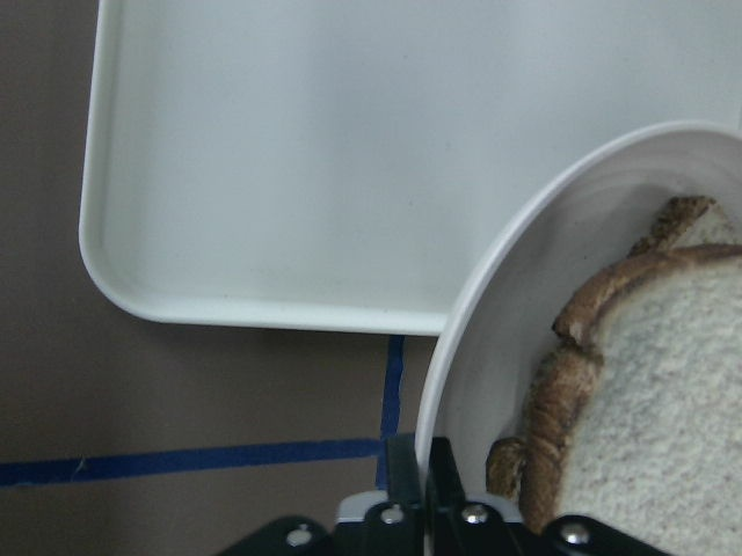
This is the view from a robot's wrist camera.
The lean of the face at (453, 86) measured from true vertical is 90 degrees.
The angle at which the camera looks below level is 68 degrees.
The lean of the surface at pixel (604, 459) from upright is 79 degrees.
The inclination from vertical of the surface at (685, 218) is 60 degrees.
